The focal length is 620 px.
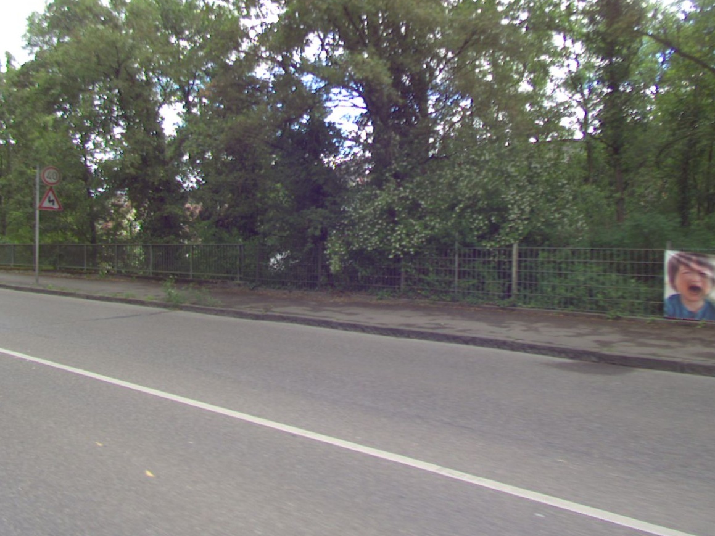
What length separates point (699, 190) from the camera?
1558cm

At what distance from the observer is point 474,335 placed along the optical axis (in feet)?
29.1

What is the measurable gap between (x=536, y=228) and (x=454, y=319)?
2.52 metres

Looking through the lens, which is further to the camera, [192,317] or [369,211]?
[369,211]

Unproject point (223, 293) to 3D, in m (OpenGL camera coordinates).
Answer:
(-3.51, -0.64, -16.01)

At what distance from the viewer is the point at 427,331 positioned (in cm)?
931

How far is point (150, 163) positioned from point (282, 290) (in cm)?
840

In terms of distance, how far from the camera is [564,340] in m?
8.49

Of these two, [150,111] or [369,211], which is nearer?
[369,211]

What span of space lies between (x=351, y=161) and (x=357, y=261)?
268cm

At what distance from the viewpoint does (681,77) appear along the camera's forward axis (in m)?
11.1

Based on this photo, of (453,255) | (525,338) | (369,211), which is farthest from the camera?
(369,211)

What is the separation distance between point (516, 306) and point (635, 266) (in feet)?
7.14

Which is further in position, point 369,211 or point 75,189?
point 75,189

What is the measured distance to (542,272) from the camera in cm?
1171

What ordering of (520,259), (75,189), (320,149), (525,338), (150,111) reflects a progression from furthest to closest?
(75,189)
(150,111)
(320,149)
(520,259)
(525,338)

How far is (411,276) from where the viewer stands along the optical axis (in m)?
12.8

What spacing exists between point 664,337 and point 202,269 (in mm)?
12860

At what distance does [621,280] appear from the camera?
421 inches

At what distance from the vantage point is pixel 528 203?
1213cm

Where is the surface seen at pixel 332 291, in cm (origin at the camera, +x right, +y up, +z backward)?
(-58, -51, -1423)

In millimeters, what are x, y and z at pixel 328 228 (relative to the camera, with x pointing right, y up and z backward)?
(-660, 871, -13938)

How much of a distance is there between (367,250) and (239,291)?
4953 millimetres
